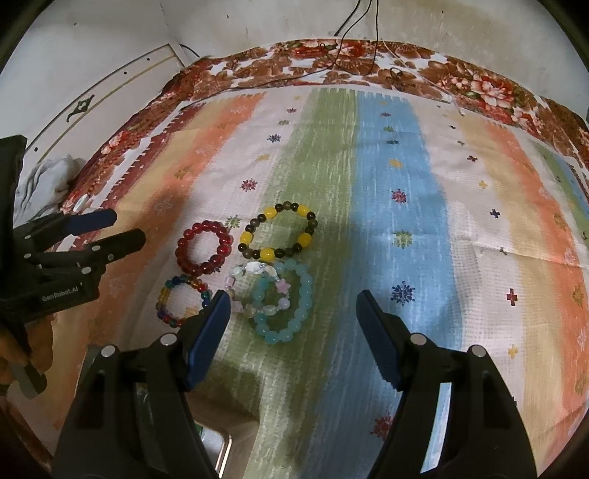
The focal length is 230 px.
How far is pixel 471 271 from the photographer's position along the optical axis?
0.584 ft

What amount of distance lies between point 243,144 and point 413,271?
31.9 cm

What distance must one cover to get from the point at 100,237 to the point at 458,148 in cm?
63.3

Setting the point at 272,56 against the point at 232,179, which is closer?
the point at 232,179

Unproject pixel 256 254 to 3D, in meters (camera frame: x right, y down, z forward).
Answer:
(-0.038, 0.016, 0.223)

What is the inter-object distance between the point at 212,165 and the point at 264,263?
0.21 meters

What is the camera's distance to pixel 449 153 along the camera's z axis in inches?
11.16

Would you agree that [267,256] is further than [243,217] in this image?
No

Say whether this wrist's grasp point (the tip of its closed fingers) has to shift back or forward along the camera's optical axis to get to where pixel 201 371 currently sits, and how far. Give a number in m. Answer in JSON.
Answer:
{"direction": "back", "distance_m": 0.061}

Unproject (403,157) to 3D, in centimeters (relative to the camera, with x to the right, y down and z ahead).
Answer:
(15.7, -11.6, 28.5)

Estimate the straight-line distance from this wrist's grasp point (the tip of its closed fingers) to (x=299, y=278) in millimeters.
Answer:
80

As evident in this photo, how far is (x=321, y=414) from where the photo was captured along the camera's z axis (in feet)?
0.45

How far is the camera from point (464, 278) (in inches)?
6.94

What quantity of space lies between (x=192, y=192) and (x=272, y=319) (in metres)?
0.22

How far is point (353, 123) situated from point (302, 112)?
4.16 inches

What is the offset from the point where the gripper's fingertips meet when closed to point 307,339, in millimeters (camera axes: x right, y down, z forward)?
(9, 48, 46)

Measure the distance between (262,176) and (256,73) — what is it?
1.795 ft

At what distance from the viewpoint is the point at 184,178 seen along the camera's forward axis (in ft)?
1.06

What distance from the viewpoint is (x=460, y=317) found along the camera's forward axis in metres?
0.16

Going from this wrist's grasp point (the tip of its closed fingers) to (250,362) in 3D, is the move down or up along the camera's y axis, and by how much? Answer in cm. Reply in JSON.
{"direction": "down", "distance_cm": 6.8}

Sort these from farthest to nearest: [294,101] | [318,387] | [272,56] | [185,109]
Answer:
[272,56], [185,109], [294,101], [318,387]

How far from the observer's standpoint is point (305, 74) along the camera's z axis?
0.53 m

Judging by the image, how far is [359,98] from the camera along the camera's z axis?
411mm

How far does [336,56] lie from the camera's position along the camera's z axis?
23.27 inches

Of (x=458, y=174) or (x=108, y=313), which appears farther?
(x=458, y=174)

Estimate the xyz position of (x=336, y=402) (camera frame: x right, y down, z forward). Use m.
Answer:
(0.032, 0.128, 0.140)

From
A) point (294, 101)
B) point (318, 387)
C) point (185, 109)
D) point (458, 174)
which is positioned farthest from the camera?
point (185, 109)
